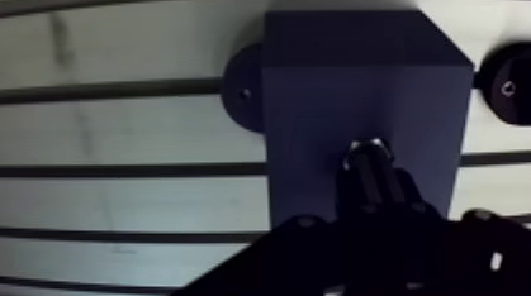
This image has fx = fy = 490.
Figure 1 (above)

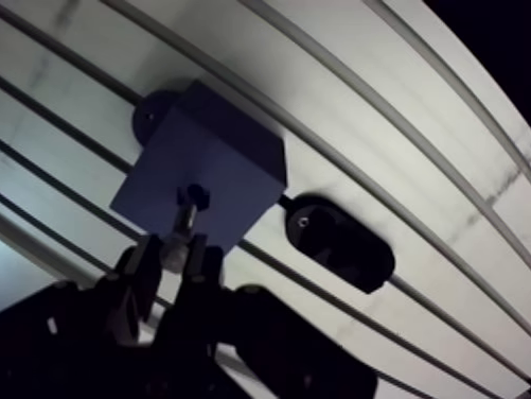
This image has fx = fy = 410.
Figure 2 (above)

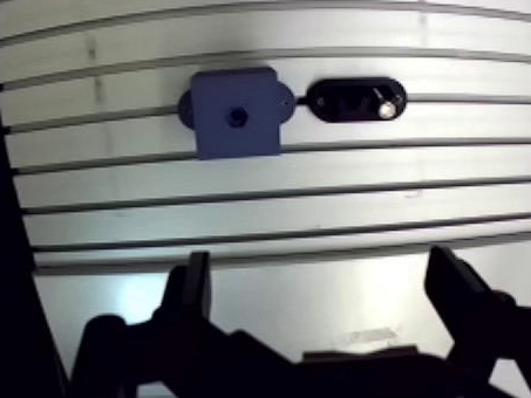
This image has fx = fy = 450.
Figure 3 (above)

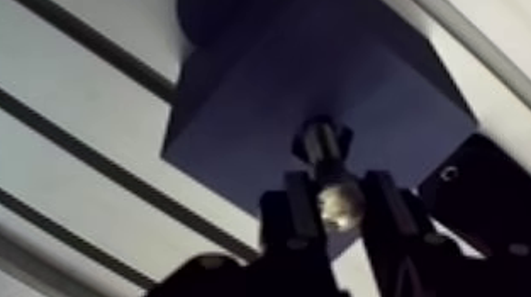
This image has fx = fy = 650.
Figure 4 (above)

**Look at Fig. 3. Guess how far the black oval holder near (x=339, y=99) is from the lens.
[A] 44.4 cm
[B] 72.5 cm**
[A] 44.4 cm

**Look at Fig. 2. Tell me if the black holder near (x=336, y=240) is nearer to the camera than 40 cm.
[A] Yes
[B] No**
[A] Yes

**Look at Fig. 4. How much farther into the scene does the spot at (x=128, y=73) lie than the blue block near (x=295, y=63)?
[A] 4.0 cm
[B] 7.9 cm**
[B] 7.9 cm

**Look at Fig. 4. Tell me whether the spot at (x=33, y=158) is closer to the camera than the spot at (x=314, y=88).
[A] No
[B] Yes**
[A] No

